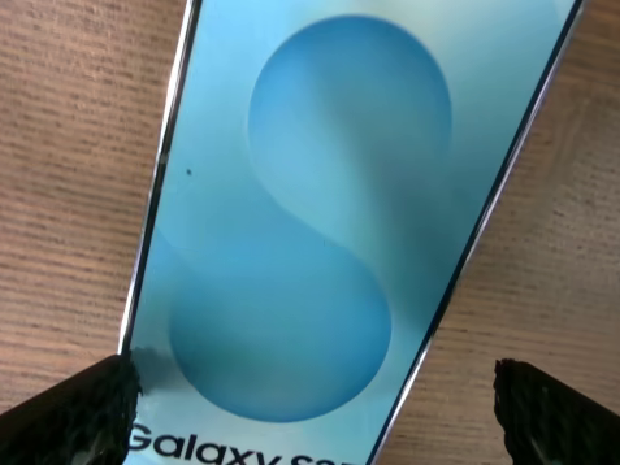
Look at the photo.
how far till the fingertips are even with the phone at 351,107 -> Approx. 1.6 cm
Give me the side offset to the phone at 351,107, measured from the fingertips. -> 0.6 cm right
Vertical misalignment, gripper frame, to the phone at 351,107: how much and which way? -> 5.8 cm up
